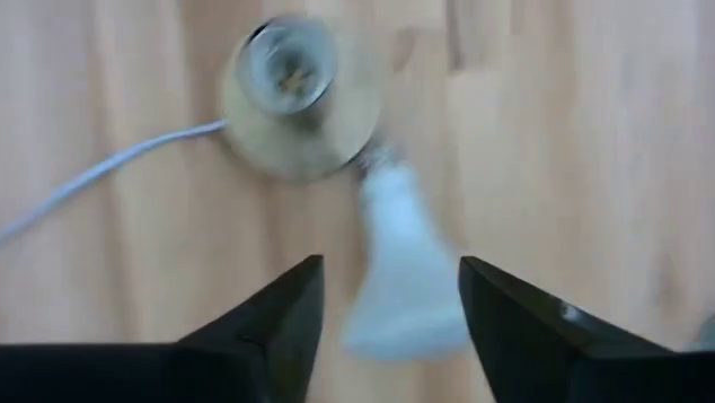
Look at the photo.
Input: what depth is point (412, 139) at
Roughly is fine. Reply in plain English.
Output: Maybe 0.24 m.
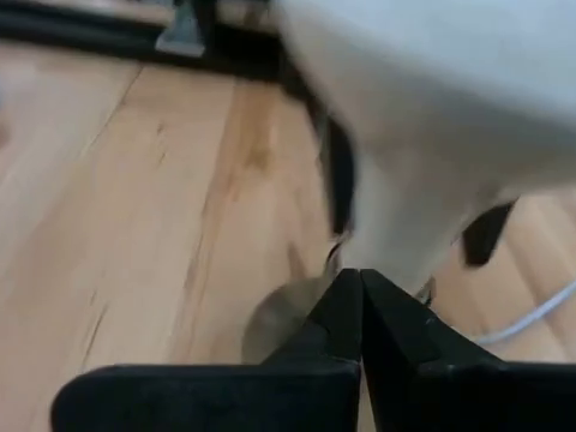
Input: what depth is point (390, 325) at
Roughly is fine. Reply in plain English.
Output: Maybe 0.07 m.
